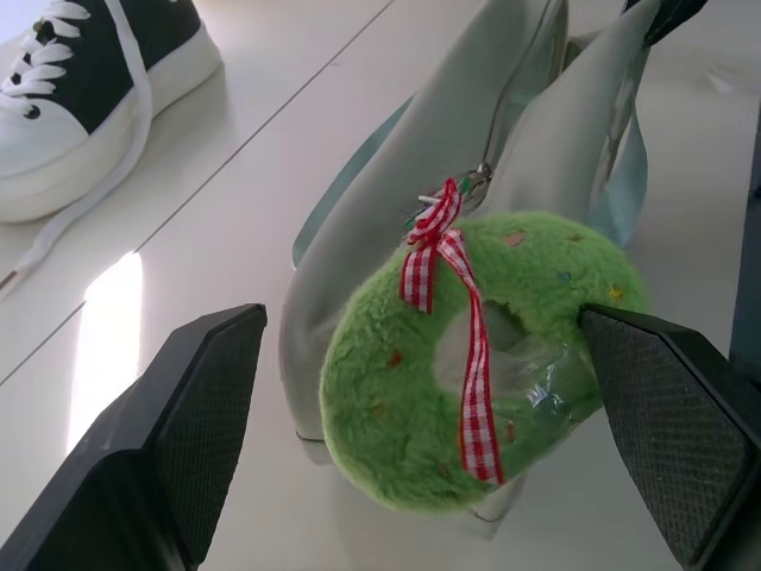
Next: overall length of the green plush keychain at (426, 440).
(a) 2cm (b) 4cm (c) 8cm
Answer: c
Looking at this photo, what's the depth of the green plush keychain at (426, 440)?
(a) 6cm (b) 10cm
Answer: b
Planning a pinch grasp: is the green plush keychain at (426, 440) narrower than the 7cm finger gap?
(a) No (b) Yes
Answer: b
